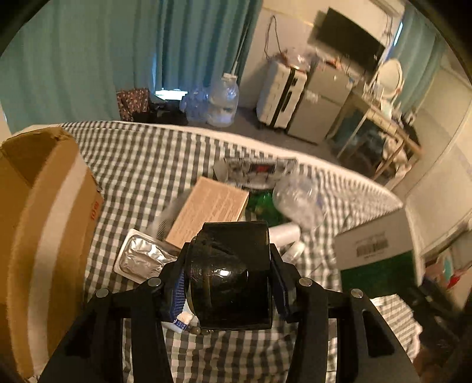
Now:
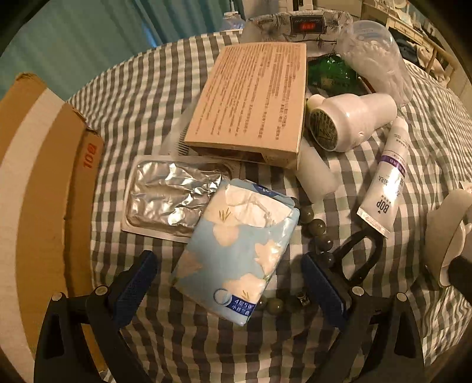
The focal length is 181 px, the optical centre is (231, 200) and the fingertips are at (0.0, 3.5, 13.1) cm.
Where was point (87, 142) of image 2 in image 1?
[95, 201]
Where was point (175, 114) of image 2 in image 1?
[159, 207]
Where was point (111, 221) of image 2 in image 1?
[105, 264]
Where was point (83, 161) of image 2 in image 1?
[90, 215]
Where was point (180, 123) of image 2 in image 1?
[161, 217]
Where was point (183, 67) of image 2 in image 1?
[171, 164]
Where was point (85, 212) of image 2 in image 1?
[86, 251]
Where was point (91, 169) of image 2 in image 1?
[93, 221]
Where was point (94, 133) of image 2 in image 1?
[99, 193]
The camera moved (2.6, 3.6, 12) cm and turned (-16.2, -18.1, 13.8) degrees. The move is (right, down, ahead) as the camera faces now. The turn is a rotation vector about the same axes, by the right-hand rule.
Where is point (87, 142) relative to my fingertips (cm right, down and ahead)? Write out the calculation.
Same point in image 1: (95, 201)
Lens distortion: too large to triangulate
Estimated depth ≈ 14.2 cm
Right of the camera ≈ -15.6 cm
Down from the camera ≈ -6.2 cm
Offset = (right, down, depth) − fingertips = (-15.6, -6.2, 14.2) − (0.0, 3.5, 13.1) = (-15.6, -9.7, 1.1) cm
Between the fingers? no
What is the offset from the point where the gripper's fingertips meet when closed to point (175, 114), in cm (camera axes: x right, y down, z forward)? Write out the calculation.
Same point in image 1: (159, 207)
Lens distortion: too large to triangulate
Estimated depth ≈ 15.4 cm
Right of the camera ≈ -5.4 cm
Down from the camera ≈ -8.3 cm
Offset = (right, down, depth) − fingertips = (-5.4, -8.3, 15.4) − (0.0, 3.5, 13.1) = (-5.4, -11.8, 2.3) cm
Between the fingers? no
